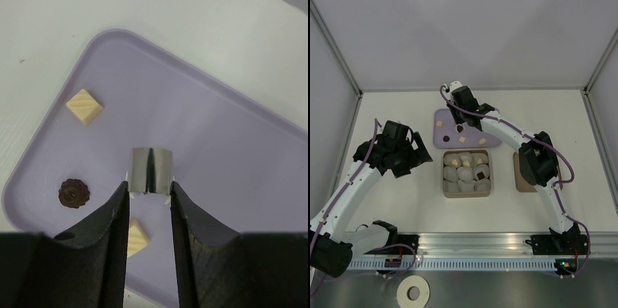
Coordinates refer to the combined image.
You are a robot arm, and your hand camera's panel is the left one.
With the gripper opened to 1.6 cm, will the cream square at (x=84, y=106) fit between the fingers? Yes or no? No.
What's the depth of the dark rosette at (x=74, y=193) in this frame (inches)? The depth is 9.3 in.
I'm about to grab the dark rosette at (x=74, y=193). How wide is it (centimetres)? Around 2.8 cm across.
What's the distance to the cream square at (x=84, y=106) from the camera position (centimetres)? Depth: 23.9 cm.
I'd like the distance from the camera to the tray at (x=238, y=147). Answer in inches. Roughly 10.2 in.
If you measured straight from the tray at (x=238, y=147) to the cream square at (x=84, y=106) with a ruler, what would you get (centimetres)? Approximately 16.0 cm.
